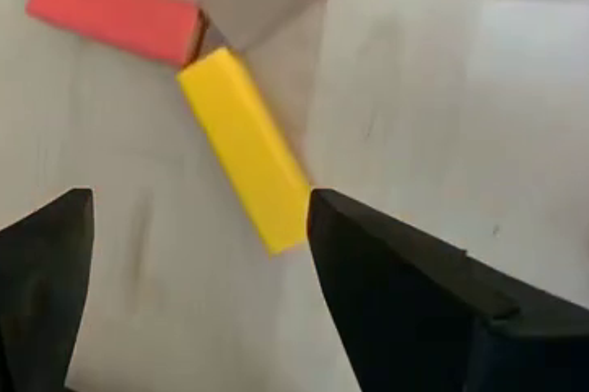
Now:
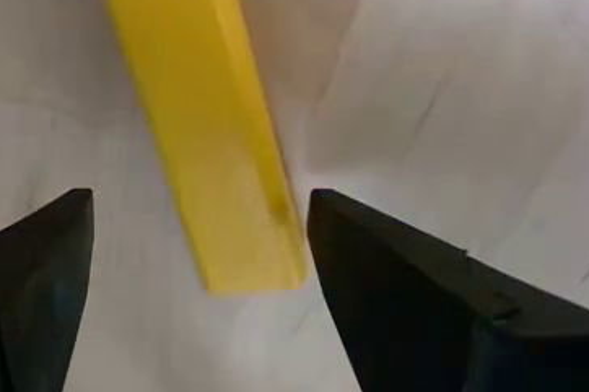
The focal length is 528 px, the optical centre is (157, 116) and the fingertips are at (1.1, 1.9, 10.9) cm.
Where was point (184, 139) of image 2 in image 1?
[238, 160]
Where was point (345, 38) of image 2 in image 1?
[313, 95]
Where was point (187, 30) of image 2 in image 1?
[223, 96]
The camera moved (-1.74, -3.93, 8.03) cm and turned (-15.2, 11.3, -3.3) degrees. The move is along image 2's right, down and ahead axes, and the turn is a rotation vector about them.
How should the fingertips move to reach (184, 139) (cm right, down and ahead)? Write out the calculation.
Same point in image 1: (238, 160)
Lens distortion: small
With the camera's turn undone = (238, 160) rotated by (15.2, -11.3, 3.3) degrees = (134, 20)
Shift in y = 20 - 139 = -119 px
Pixels from centre = 20 - 116 = -96 px
Depth = (focal length * move down - pixels from centre * move ahead) / shift = (528 * (-3.93) - (-96) * 8.03) / (-119) = (-2075.04 - (-770.88)) / (-119) = -1304.16 / (-119) = 11.0 cm
Right of the camera = (x - centre x) * depth / focal length = (184 - 157) * 11.0 / 528 = 0.6 cm
Down from the camera = (y - centre y) * depth / focal length = (139 - 116) * 11.0 / 528 = 0.5 cm
From the fingertips = (right, down, depth) - fingertips = (0.6, 0.5, 11.0) - (1.1, 1.9, 10.9) = (-0.5, -1.4, 0.1) cm
Between the fingers? maybe
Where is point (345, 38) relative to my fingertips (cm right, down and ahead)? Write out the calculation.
Same point in image 1: (313, 95)
Lens distortion: small
With the camera's turn undone = (313, 95) rotated by (15.2, -11.3, 3.3) degrees = (214, -41)
Shift in x = 214 - 345 = -131 px
Pixels from centre = 214 - 157 = 57 px
Depth = (focal length * move right - pixels from centre * move ahead) / shift = (528 * (-1.74) - 57 * 8.03) / (-131) = (-918.72 - 457.71) / (-131) = -1376.43 / (-131) = 10.5 cm
Right of the camera = (x - centre x) * depth / focal length = (345 - 157) * 10.5 / 528 = 3.7 cm
Down from the camera = (y - centre y) * depth / focal length = (38 - 116) * 10.5 / 528 = -1.6 cm
From the fingertips = (right, down, depth) - fingertips = (3.7, -1.6, 10.5) - (1.1, 1.9, 10.9) = (2.6, -3.5, -0.4) cm
Between the fingers? no
